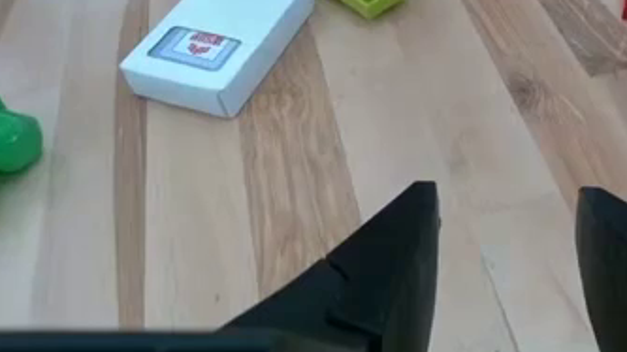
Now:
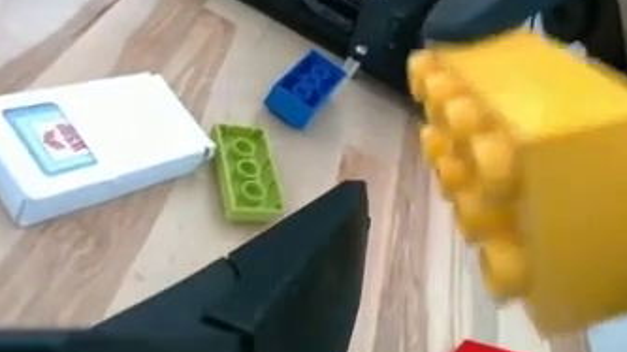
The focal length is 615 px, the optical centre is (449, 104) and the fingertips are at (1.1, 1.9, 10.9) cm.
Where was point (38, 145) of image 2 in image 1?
[192, 58]
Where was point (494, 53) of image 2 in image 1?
out of view
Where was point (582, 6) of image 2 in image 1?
out of view
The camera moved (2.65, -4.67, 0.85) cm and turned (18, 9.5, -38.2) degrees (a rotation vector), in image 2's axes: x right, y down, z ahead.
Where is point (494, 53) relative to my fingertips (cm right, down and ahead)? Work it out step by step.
Match in image 1: out of view, so can't triangulate
Depth by eye ≈ 11.1 cm
Right of the camera = (x - centre x) · depth / focal length = (494 - 449) · 11.1 / 615 = 0.8 cm
Down from the camera = (y - centre y) · depth / focal length = (53 - 104) · 11.1 / 615 = -0.9 cm
From the fingertips = (right, down, depth) - fingertips = (0.8, -0.9, 11.1) - (1.1, 1.9, 10.9) = (-0.3, -2.8, 0.2) cm
If I closed now, would that point be between the fingertips? no
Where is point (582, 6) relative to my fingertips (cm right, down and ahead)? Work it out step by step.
Match in image 1: out of view, so can't triangulate
Depth by eye ≈ 19.7 cm
Right of the camera = (x - centre x) · depth / focal length = (582 - 449) · 19.7 / 615 = 4.3 cm
Down from the camera = (y - centre y) · depth / focal length = (6 - 104) · 19.7 / 615 = -3.1 cm
From the fingertips = (right, down, depth) - fingertips = (4.3, -3.1, 19.7) - (1.1, 1.9, 10.9) = (3.2, -5.0, 8.8) cm
If I closed now, would that point be between the fingertips? no
